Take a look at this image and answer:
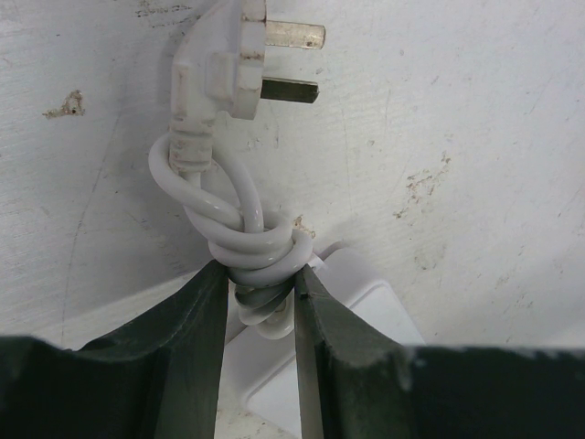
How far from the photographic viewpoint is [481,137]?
0.197 meters

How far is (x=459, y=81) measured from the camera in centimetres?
17.4

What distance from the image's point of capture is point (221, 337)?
12.0 centimetres

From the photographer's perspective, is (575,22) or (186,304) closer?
(186,304)

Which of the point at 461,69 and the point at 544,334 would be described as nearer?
the point at 461,69

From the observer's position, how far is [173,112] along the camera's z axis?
0.106 metres

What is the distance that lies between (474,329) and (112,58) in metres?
0.282

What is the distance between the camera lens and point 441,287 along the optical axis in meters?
0.241

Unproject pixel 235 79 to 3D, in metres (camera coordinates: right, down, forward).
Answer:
(-0.015, -0.036, 0.102)

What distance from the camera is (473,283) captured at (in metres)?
0.256

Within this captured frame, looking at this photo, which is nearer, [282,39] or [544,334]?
[282,39]

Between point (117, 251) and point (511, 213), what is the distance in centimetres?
21.9

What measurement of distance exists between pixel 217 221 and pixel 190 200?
0.45 inches

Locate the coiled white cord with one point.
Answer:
[259, 242]

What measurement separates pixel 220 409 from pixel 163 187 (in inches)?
5.29

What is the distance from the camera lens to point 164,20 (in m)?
0.111

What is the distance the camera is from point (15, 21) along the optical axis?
95 millimetres

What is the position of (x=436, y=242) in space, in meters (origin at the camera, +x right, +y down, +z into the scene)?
(0.078, 0.013, 0.218)
